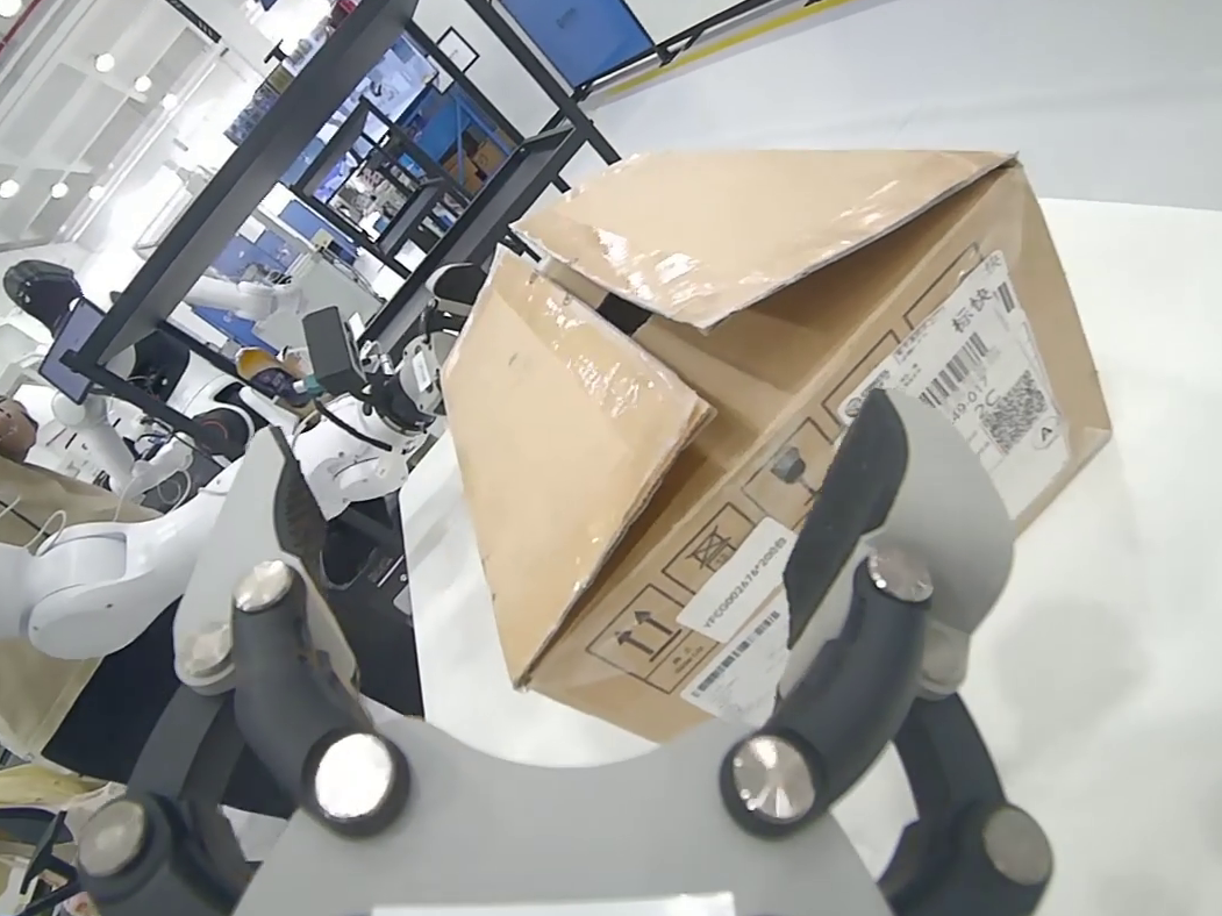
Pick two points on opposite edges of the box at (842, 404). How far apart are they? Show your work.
Real span ≈ 27.1 cm
Edge pixels: (467, 495), (1086, 346)
Span in the image = √((1086 − 467)² + (495 − 346)²) = 637 px
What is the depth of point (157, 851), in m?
0.060
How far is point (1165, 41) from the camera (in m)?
1.106
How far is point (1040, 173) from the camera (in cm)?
115.8
